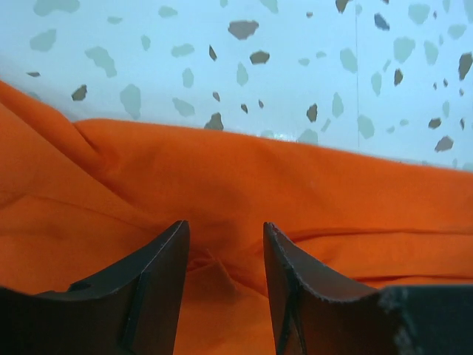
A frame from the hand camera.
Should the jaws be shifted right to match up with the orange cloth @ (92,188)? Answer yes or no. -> No.
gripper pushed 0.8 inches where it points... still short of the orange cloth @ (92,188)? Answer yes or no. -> No.
